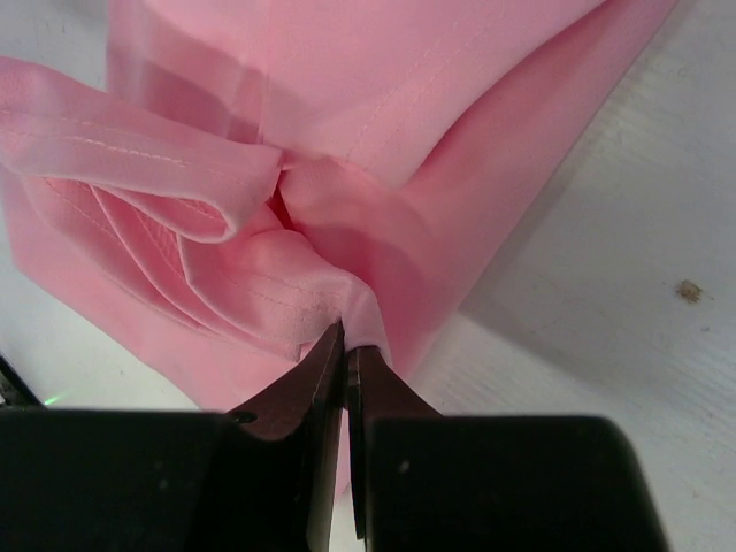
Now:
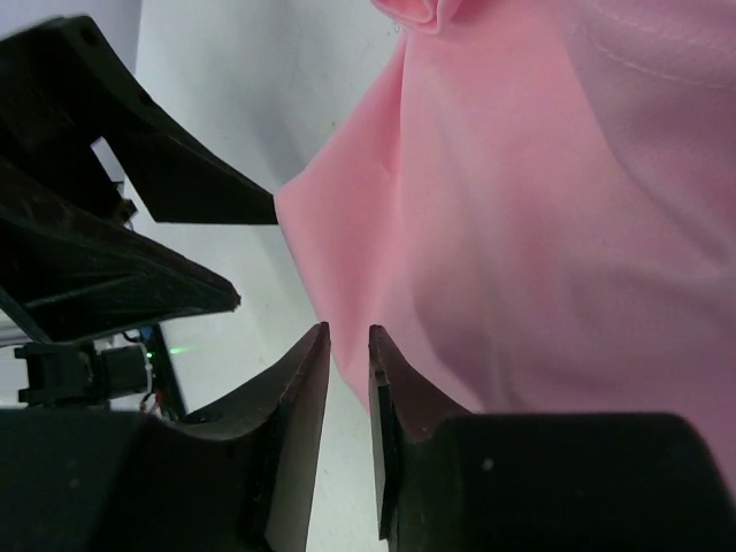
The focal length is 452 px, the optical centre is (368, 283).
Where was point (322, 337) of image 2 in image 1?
on the gripper
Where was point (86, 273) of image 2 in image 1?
out of view
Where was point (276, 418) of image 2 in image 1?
on the gripper
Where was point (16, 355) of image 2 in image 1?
out of view
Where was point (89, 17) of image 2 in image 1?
out of view
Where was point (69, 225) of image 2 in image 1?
out of view
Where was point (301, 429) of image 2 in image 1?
on the gripper
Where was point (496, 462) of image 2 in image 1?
on the gripper
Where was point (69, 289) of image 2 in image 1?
out of view
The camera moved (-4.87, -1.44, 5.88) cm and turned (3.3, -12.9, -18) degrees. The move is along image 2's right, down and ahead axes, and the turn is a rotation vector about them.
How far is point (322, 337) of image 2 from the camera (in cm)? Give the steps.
In image 1: it moves with the camera, so can't triangulate
Estimated depth ≈ 13.2 cm
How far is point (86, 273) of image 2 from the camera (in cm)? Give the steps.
In image 1: out of view, so can't triangulate
Estimated depth ≈ 17.6 cm
